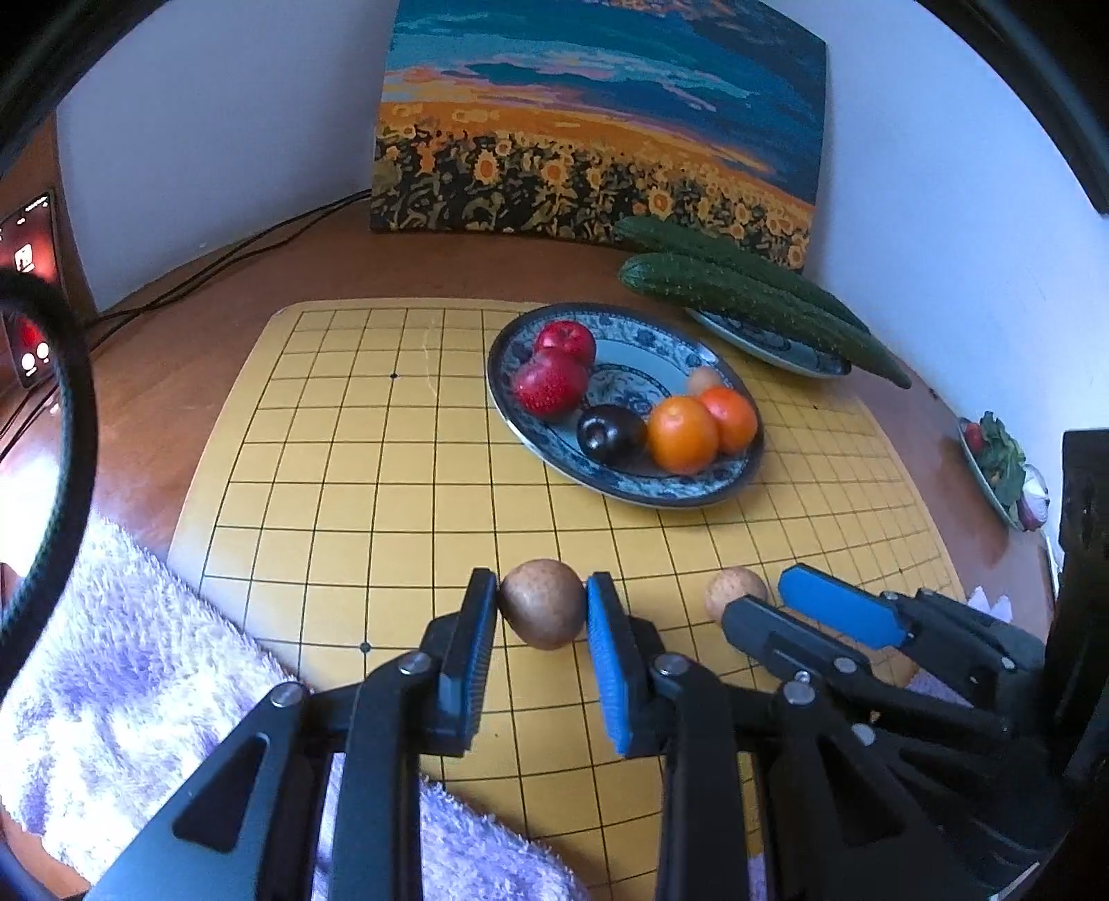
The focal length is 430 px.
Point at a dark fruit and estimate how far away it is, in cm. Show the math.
Position in the image: (610, 433)
Edges: (577, 434), (645, 434)
Apparent size = 645 - 577 = 68 px
True size ≈ 2.8 cm
Distance from the camera = focal length · true size / apparent size = 430 · 2.8 / 68 = 17.7 cm
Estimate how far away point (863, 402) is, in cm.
29.5
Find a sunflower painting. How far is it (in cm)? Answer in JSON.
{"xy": [540, 117], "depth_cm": 28.5}
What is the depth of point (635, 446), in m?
0.169
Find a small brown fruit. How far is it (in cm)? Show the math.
Position in the image: (540, 595)
Edges: (512, 627), (578, 578)
Apparent size = √((578 - 512)² + (627 - 578)²) = 82 px
True size ≈ 2.3 cm
Distance from the camera = focal length · true size / apparent size = 430 · 2.3 / 82 = 12.1 cm
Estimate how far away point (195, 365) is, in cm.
19.2
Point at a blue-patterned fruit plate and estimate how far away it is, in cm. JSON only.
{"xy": [644, 361], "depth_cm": 24.0}
